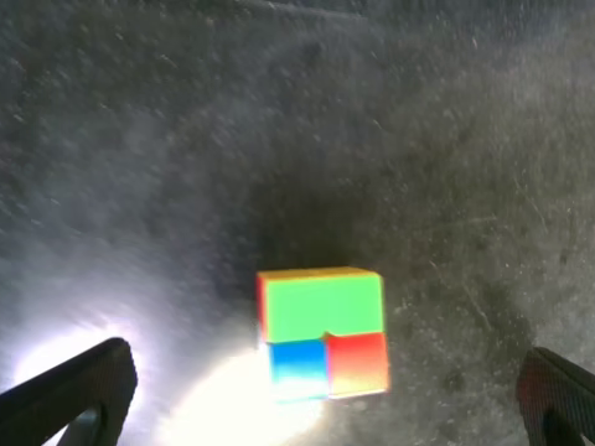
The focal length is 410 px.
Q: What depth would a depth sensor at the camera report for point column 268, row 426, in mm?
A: roughly 207 millimetres
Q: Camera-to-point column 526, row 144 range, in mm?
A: roughly 241 millimetres
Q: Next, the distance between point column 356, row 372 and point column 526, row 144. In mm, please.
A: roughly 178 millimetres
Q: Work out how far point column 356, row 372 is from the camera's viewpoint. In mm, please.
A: roughly 166 millimetres
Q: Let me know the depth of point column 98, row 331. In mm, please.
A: roughly 200 millimetres
